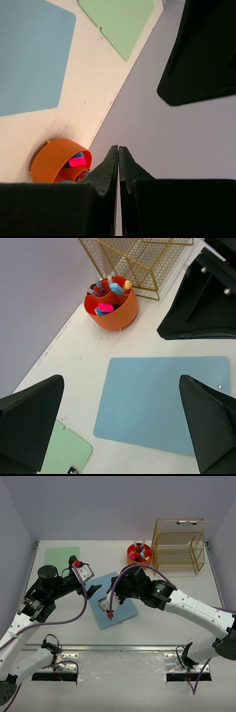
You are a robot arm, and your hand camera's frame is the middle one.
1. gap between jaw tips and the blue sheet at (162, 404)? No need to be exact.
about 33 cm
